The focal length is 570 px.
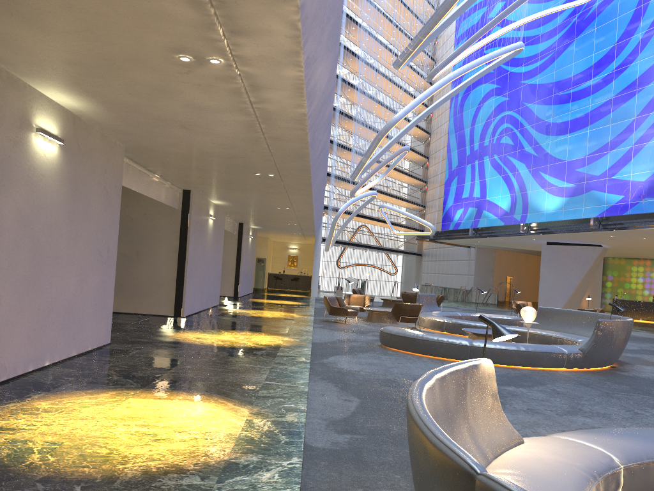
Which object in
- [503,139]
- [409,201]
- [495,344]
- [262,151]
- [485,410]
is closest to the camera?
[485,410]

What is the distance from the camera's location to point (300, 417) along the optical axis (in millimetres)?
5905

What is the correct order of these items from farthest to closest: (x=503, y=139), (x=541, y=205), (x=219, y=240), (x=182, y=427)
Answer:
(x=503, y=139), (x=541, y=205), (x=219, y=240), (x=182, y=427)

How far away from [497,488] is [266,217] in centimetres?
2104

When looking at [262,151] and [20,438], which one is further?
[262,151]

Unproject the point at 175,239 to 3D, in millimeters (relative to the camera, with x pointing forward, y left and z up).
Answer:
(15244, 4085, 684)

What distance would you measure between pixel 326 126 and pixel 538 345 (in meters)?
5.60

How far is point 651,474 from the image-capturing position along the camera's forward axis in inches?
160

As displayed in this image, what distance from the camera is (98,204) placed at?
8843 millimetres

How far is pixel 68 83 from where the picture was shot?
644 cm

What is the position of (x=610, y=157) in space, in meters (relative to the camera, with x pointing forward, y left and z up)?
(26.65, -13.33, 5.04)

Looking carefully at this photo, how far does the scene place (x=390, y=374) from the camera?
28.6ft

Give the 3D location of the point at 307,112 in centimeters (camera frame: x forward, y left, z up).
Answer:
(702, 24, 188)

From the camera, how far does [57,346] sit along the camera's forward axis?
25.6 ft

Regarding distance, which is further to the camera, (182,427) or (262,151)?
(262,151)

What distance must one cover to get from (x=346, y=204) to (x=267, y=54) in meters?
27.4

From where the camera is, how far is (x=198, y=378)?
7502mm

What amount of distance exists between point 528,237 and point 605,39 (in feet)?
35.3

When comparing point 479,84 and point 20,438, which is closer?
point 20,438

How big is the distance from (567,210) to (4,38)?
2841 cm

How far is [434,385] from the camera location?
3118 millimetres

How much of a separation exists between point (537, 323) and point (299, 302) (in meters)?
13.6

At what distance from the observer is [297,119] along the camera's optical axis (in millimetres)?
7300
